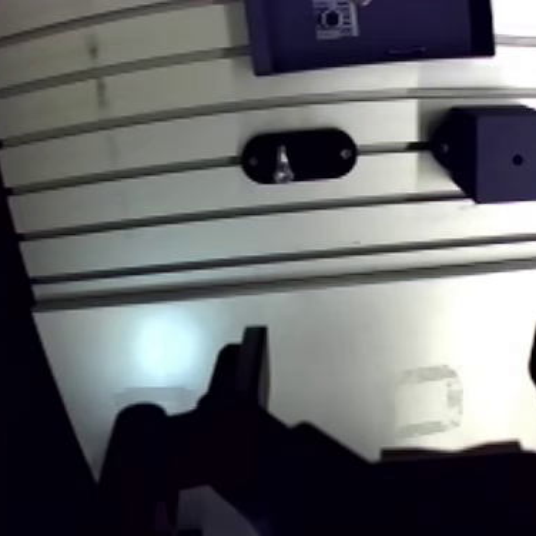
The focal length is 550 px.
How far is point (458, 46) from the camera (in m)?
0.446
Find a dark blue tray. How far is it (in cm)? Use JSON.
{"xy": [432, 37], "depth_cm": 44.3}
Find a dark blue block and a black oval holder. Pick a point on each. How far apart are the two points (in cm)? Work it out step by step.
Dark blue block: at (499, 148), depth ≈ 42.3 cm
Black oval holder: at (298, 156), depth ≈ 47.6 cm
Gap across the image ≈ 16.6 cm
Depth gap = 47.6 - 42.3 = 5.3 cm
Distance = √(gap across the image² + depth gap²) = √(16.6² + 5.3²) = 17.4 cm
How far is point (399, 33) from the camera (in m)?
0.442
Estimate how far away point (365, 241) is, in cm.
52.9
